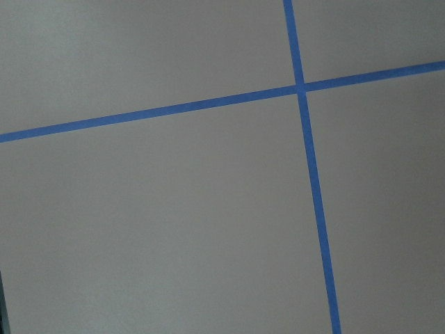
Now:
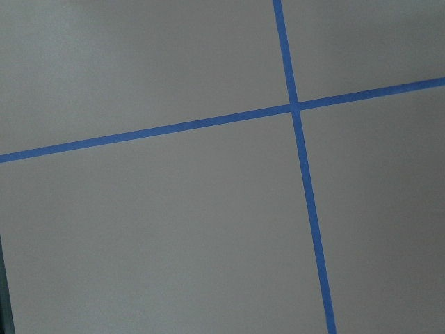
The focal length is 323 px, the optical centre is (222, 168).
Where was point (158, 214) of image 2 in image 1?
[157, 199]
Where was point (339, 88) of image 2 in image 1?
[348, 69]
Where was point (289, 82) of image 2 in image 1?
[296, 62]
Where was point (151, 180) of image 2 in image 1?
[149, 164]
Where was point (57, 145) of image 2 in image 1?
[51, 126]
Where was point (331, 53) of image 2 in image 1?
[340, 32]
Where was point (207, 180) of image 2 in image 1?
[208, 164]
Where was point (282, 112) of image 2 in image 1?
[288, 93]
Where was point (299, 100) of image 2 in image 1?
[305, 81]
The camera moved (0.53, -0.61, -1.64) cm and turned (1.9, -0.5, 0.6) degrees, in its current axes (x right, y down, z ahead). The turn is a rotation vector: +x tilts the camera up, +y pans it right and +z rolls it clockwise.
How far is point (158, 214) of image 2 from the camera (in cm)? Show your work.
In image 1: (157, 199)
Lens distortion: small
Corrected for the turn = (157, 199) rotated by (-1.9, 0.5, -0.6) degrees = (160, 210)
Parallax in y = 210 - 214 = -4 px, too small to triangulate
Depth by eye ≈ 39.9 cm
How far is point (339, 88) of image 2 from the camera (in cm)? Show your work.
In image 1: (348, 69)
Lens distortion: small
Corrected for the turn = (348, 69) rotated by (-1.9, 0.5, -0.6) degrees = (349, 79)
Parallax in x = 349 - 339 = 10 px
Pixels from centre = 349 - 222 = 127 px
Depth = (focal length · move right - pixels from centre · move ahead) / parallax = (323 · 0.53 - 127 · (-1.64)) / 10 = (171.19 - (-208.28)) / 10 = 379.47 / 10 = 37.9 cm
